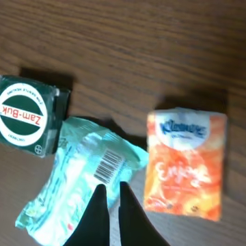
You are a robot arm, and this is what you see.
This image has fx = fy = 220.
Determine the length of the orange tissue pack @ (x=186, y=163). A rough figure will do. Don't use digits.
Seven centimetres
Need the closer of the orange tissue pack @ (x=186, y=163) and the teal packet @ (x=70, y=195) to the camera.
The orange tissue pack
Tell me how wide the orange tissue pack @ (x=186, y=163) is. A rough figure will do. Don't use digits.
Five centimetres
